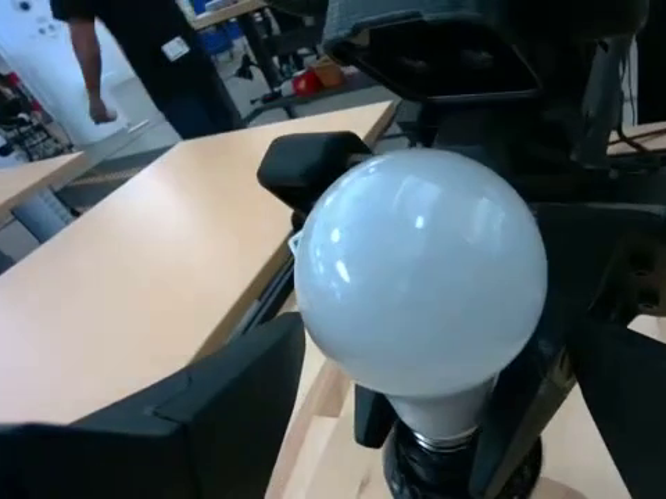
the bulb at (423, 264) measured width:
50 millimetres.
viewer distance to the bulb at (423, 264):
83 millimetres.
